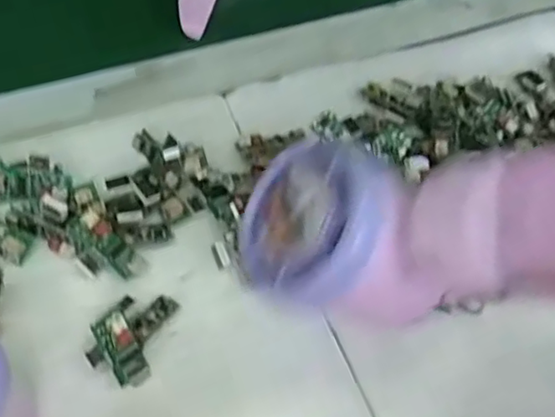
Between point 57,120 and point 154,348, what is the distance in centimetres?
15.7

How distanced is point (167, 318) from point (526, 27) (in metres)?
0.32

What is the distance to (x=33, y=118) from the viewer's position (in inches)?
14.22

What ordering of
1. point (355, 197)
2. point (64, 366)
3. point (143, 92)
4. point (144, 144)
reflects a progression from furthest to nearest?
point (143, 92), point (144, 144), point (64, 366), point (355, 197)

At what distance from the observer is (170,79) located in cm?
37.9

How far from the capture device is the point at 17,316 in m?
0.28

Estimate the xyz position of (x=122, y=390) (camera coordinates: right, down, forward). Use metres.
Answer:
(-0.067, 0.078, 0.273)

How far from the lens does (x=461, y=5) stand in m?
0.45

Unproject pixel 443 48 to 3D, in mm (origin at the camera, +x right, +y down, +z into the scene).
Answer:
(113, -109, 412)

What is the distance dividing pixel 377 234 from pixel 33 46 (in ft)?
2.69

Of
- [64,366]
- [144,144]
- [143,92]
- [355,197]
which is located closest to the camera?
[355,197]

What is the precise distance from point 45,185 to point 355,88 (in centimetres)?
18.8

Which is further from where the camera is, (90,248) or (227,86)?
(227,86)

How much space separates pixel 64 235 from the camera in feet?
0.97

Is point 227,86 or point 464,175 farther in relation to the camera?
point 227,86

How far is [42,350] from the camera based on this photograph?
0.28m

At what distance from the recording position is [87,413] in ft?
0.88

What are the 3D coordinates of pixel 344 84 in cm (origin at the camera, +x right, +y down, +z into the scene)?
(4.2, -7.7, 37.5)

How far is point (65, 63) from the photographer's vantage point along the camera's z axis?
899 mm

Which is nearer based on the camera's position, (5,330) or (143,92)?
(5,330)

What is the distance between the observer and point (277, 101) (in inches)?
14.41

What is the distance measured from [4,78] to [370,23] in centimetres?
62.9

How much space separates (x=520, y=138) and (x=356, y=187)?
198mm
